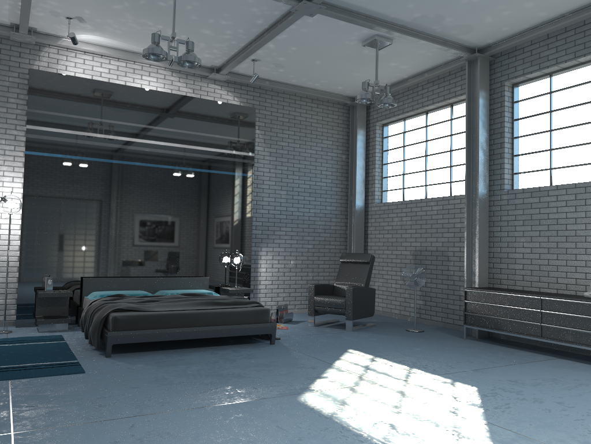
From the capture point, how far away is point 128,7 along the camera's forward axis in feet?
20.3

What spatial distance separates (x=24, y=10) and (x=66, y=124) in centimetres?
158

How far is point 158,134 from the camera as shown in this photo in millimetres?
7810

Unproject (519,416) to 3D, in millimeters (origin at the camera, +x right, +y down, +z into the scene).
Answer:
(1578, 1367, 3603)

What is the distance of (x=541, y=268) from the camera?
6.45 metres

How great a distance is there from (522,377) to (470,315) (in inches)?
78.3

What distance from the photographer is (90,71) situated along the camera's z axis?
7503mm

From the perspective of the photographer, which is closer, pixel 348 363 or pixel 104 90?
pixel 348 363

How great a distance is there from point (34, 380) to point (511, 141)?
636 centimetres

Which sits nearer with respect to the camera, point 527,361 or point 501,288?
point 527,361

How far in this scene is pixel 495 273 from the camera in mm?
7042

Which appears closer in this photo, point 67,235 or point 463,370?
point 463,370

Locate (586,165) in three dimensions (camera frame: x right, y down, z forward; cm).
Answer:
(353, -69, 620)

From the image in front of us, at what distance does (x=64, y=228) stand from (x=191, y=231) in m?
1.83

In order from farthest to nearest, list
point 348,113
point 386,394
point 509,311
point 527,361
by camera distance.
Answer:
point 348,113, point 509,311, point 527,361, point 386,394

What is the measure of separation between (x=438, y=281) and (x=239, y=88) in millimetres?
4547

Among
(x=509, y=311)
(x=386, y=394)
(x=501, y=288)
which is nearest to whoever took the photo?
(x=386, y=394)

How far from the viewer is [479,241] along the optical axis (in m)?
6.96

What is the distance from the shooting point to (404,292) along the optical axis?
8.61 meters

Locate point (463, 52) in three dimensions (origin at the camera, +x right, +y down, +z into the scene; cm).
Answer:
(231, -233, 703)

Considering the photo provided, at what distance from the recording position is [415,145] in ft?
29.0

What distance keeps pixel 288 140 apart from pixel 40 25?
4.18 metres

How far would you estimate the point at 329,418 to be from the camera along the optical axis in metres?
3.46
